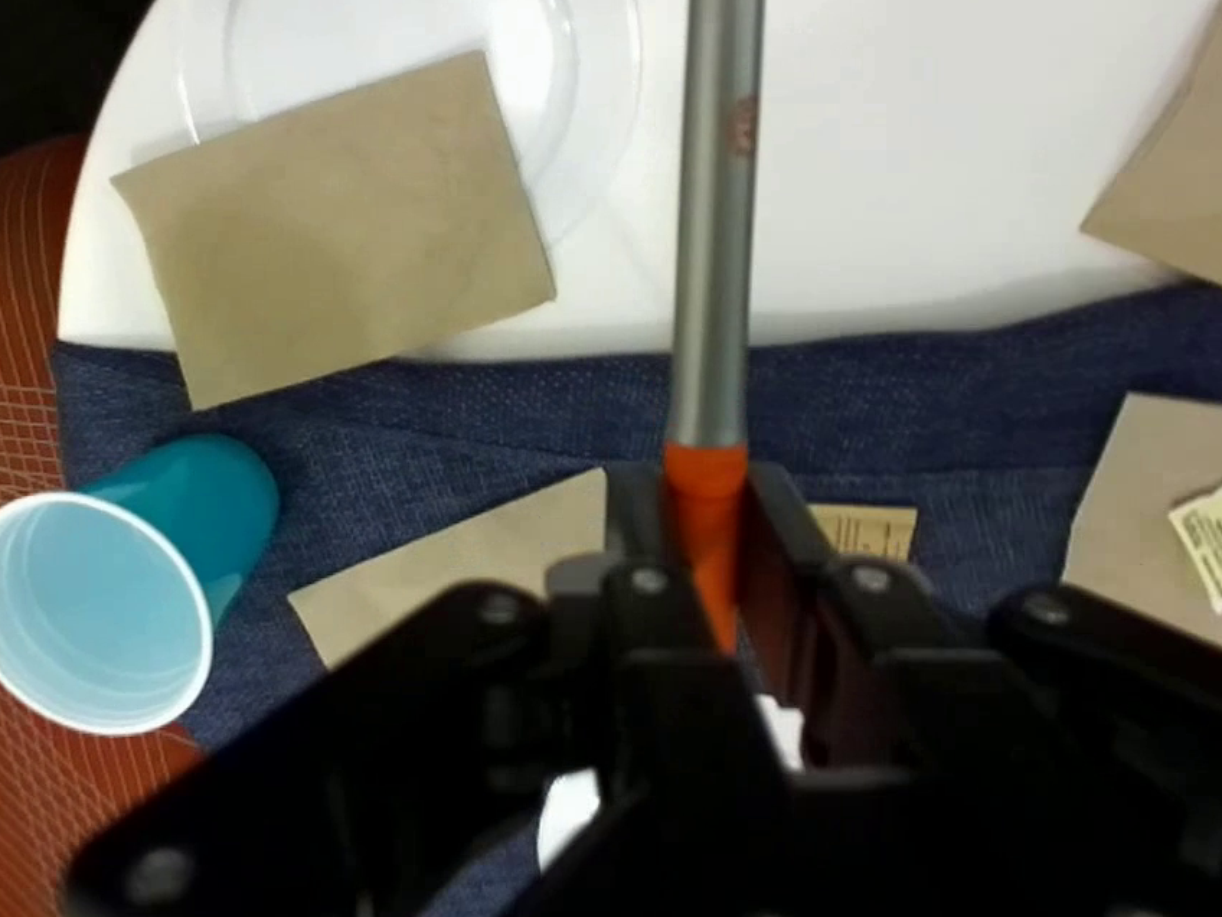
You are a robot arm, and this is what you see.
[INFO] the brown napkin at (337, 222) length estimate: 6.3 inches
[INFO] required jaw opening for the brown napkin at (337, 222): 4.1 inches
[INFO] farther of the marker and the cup at (107, 568): the cup
